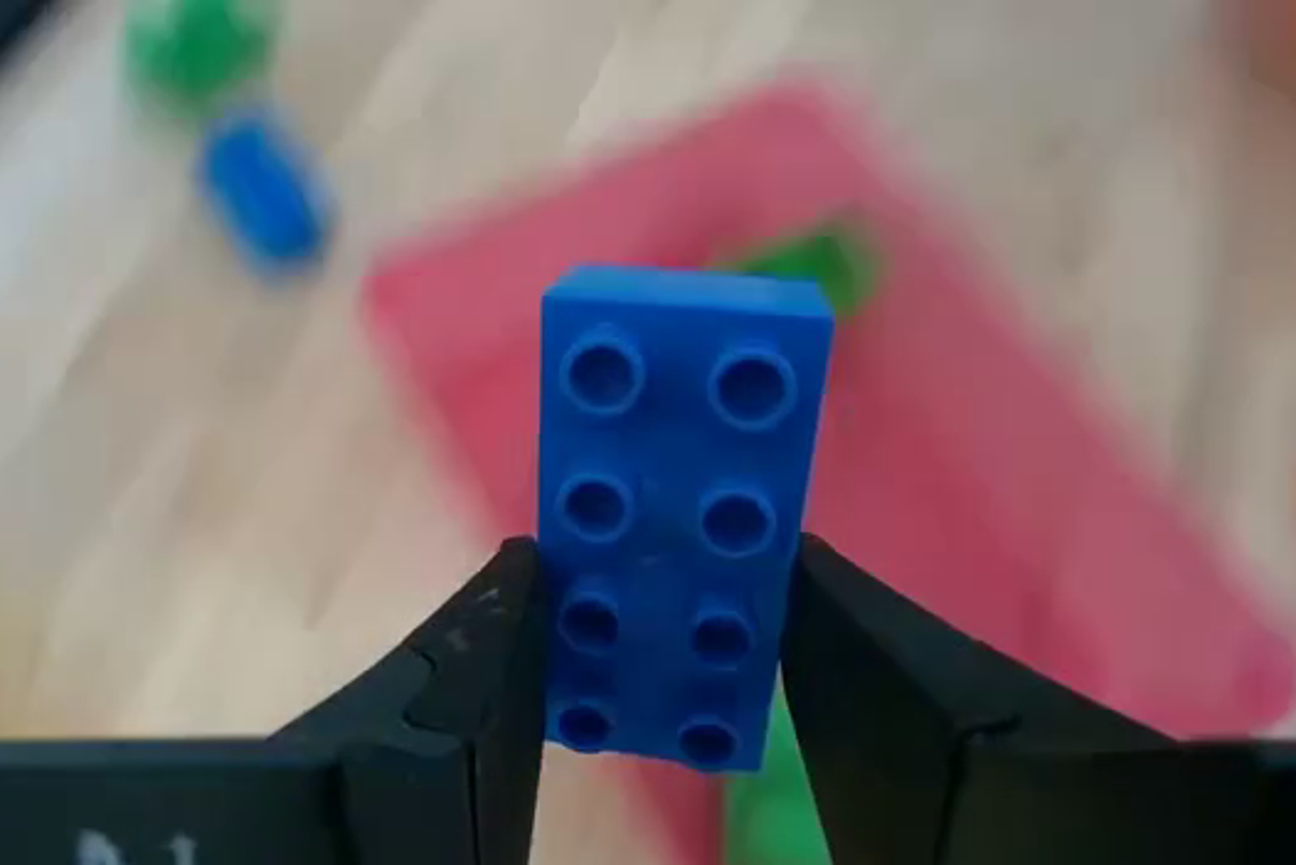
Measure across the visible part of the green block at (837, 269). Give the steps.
True size ≈ 3.9 cm
Edge pixels: (778, 242), (874, 286)
Size in the image = √((874 - 778)² + (286 - 242)²) = 106 px
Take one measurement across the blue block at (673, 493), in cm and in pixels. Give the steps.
True size ≈ 6.3 cm
Edge pixels: (653, 756), (691, 272)
Size in the image = √((691 - 653)² + (756 - 272)²) = 485 px
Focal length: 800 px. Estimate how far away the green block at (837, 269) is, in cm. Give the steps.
Distance = focal length · true size / size in the image = 800 · 3.9 / 106 = 29.4 cm
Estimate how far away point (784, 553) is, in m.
0.095
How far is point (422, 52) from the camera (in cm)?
37.1
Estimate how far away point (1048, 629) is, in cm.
28.1
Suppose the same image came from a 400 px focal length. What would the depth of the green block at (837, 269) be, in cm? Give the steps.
Distance = focal length · true size / size in the image = 400 · 3.9 / 106 = 14.7 cm
